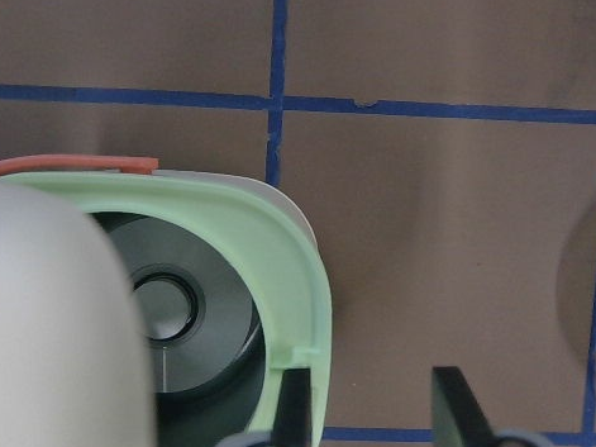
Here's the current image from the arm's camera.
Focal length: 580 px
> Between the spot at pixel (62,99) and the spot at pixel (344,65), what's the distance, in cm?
19.7 cm
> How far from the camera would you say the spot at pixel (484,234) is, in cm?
41.6 cm
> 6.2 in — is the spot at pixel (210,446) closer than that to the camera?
No
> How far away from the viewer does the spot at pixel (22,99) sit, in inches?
16.2 in
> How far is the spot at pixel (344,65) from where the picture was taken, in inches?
15.9 in
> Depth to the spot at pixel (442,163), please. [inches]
16.2 in
